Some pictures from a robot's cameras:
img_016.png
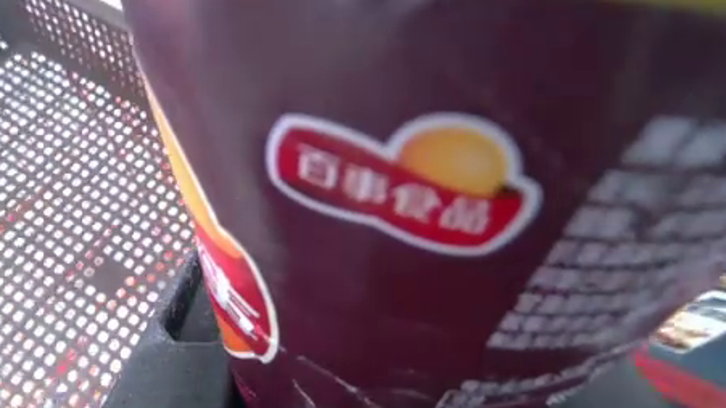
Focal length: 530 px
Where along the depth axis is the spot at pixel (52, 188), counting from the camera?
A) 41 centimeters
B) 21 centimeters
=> A) 41 centimeters
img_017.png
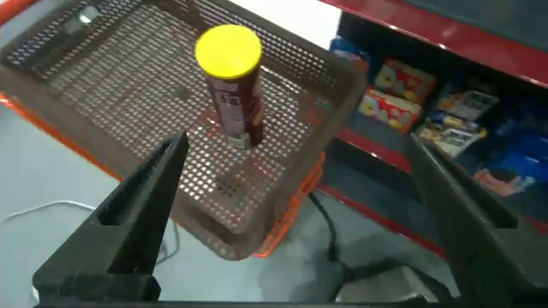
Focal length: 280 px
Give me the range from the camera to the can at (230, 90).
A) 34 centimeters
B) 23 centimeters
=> A) 34 centimeters
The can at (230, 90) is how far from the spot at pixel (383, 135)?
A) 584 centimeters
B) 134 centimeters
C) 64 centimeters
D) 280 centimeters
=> C) 64 centimeters
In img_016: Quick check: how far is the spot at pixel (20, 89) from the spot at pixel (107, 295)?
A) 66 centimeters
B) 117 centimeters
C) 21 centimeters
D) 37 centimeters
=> C) 21 centimeters
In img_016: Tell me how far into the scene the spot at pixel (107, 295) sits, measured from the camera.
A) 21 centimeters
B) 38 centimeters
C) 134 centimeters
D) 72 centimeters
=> B) 38 centimeters
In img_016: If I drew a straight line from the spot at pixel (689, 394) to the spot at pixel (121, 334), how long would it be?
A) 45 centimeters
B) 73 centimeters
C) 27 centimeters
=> B) 73 centimeters
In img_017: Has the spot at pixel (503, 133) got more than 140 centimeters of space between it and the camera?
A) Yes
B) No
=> B) No
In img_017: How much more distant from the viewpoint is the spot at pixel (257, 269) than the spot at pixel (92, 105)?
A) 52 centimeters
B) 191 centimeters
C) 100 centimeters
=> A) 52 centimeters
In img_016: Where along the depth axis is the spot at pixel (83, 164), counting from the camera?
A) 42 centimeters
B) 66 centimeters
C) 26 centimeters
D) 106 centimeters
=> A) 42 centimeters
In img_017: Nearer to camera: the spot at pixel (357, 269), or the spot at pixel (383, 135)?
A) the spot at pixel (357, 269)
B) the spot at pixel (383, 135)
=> B) the spot at pixel (383, 135)
